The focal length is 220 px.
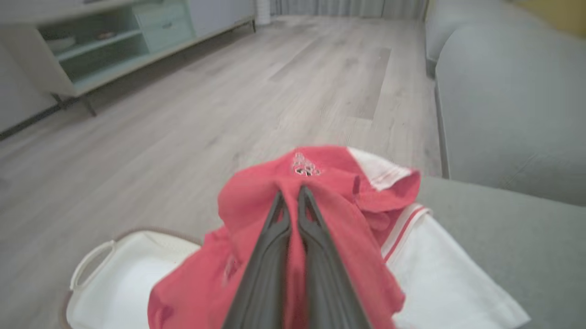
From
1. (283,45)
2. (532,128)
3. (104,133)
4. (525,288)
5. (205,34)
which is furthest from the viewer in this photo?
(283,45)

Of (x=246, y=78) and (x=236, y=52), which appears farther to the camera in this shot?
(x=236, y=52)

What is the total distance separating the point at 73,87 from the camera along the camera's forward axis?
1.169 m

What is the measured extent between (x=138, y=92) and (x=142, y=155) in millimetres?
840

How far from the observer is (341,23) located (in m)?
2.754

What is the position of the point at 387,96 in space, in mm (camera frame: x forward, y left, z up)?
(1278, -548, 449)

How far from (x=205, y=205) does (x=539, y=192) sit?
0.852m

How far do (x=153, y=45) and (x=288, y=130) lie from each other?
1.269m

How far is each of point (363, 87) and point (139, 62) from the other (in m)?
1.478

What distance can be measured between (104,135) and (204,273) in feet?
4.368

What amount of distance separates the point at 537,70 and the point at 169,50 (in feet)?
6.629

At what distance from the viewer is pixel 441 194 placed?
280mm

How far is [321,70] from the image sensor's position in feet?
5.301

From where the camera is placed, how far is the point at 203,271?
22.4 centimetres

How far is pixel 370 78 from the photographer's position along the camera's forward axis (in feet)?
4.835

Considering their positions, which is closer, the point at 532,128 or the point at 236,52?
the point at 532,128

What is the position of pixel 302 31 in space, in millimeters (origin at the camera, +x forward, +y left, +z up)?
(2509, -114, 1619)

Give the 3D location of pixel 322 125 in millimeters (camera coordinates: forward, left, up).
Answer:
(1086, -142, 234)

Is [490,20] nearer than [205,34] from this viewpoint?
Yes

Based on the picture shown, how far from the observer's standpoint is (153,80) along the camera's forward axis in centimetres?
168.0

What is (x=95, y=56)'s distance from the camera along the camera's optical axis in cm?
142.9

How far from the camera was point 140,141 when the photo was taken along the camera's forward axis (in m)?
1.078

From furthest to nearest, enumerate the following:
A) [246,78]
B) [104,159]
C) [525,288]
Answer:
[246,78]
[104,159]
[525,288]
